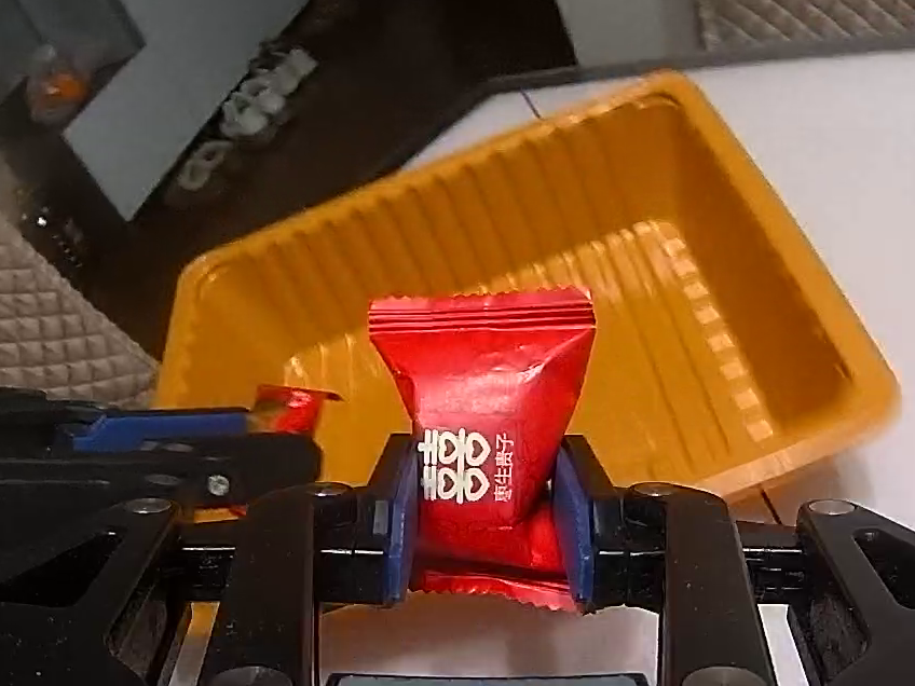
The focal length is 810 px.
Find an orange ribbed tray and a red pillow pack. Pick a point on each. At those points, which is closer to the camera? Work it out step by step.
Orange ribbed tray: pixel (736, 369), depth ≈ 32.3 cm
Red pillow pack: pixel (485, 369), depth ≈ 14.2 cm
Depths: 14.2 < 32.3
Answer: red pillow pack
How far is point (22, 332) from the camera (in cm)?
83.8
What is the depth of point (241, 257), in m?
0.398
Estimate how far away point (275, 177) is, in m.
2.118
